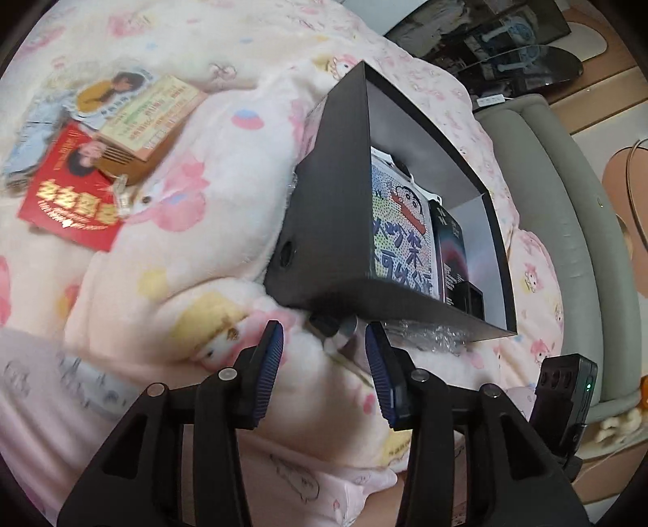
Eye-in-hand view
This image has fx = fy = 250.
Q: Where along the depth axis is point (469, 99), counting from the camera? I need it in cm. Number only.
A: 79.8
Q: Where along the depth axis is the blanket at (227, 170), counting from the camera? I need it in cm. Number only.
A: 15.4
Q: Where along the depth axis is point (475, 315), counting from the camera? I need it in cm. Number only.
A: 28.3
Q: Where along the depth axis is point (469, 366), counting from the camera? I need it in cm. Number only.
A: 24.5
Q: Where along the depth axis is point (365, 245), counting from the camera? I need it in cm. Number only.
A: 10.5
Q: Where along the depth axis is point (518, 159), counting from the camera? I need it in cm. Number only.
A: 80.1
